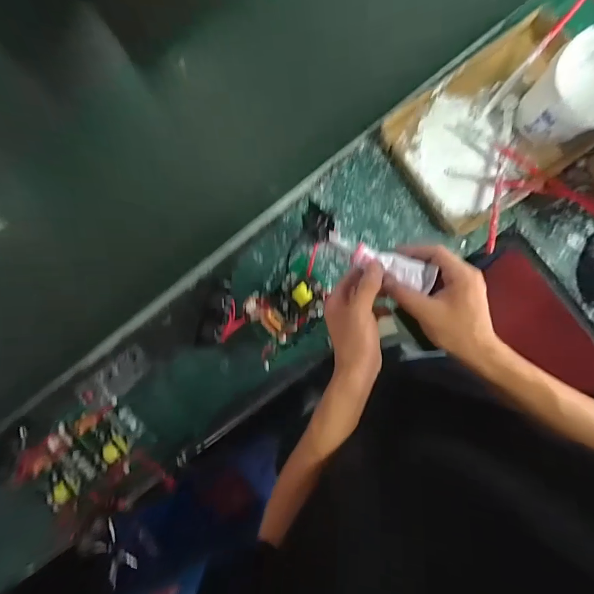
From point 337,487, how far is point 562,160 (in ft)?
2.096

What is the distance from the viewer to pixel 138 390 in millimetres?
657

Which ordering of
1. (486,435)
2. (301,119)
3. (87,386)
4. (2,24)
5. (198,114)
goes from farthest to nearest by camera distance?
1. (301,119)
2. (198,114)
3. (2,24)
4. (87,386)
5. (486,435)

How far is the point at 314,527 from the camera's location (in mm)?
327

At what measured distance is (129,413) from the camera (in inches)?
25.80

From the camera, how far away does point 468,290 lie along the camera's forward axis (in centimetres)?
33.6

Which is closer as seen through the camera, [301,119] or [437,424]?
[437,424]

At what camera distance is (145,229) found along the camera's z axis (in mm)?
803

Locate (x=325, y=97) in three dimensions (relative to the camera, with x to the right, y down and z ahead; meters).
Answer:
(0.084, -0.598, 1.038)

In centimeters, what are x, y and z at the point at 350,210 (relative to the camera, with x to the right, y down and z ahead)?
(9.8, -16.0, 63.5)

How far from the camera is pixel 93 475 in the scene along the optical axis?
26.33 inches

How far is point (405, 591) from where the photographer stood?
0.298 m

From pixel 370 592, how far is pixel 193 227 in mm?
850

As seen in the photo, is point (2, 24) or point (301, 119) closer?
point (2, 24)

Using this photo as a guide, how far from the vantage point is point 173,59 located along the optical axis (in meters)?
0.825

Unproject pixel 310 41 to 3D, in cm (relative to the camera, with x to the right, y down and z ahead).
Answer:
(3.7, -71.7, 97.8)

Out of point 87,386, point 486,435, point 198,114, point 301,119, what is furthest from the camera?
point 301,119

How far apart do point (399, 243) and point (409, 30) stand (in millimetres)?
710

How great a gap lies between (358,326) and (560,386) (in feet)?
0.660

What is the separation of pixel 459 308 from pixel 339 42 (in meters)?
0.978

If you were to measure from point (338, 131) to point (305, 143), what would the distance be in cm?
10.8

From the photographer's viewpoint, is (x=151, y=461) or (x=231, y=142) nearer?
(x=151, y=461)

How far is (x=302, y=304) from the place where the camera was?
24.17 inches
